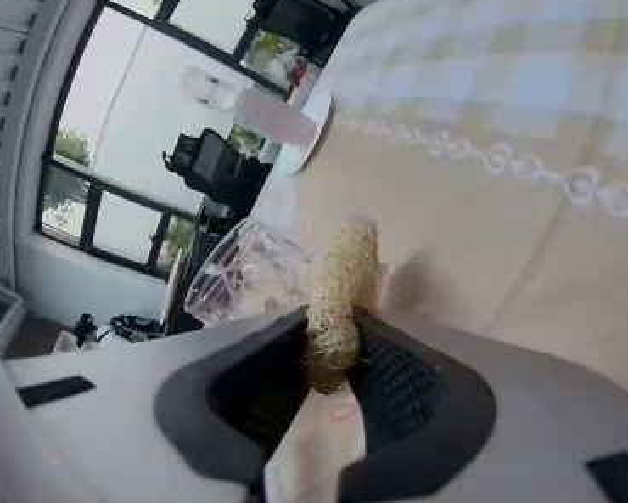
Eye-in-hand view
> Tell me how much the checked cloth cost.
I can't tell what the checked cloth cost from a photo.
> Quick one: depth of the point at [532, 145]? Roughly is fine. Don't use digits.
Ten centimetres.
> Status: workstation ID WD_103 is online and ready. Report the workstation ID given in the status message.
The workstation ID is WD_103.
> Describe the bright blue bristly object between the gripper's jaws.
The bristly object between the jaws isn't blue; it is straw-coloured, with a rough, fibrous surface.
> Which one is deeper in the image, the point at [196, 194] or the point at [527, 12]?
The point at [196, 194].
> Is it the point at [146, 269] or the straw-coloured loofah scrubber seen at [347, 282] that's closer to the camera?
The straw-coloured loofah scrubber seen at [347, 282].
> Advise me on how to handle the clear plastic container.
Grip it gently by its sides so that the thin clear walls don't get squashed.
